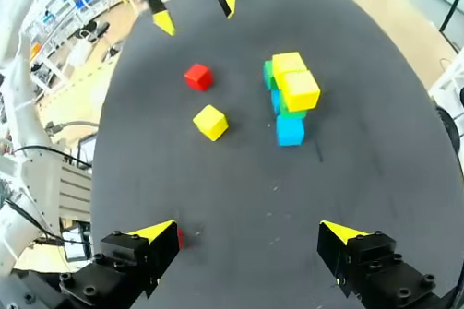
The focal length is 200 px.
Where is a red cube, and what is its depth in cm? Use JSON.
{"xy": [198, 77], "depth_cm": 27.2}
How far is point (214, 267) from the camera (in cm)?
20.8
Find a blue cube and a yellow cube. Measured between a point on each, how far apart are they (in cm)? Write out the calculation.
Blue cube: pixel (289, 129), depth ~ 23.0 cm
Yellow cube: pixel (210, 120), depth ~ 24.2 cm
Offset across the image ~ 9.8 cm
Depth offset = 24.2 - 23.0 = 1.2 cm
Total distance = sqrt(offset across the image**2 + depth offset**2) = sqrt(9.8**2 + 1.2**2) = 9.9 cm
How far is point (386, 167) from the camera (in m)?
0.234
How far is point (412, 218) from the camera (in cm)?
20.4
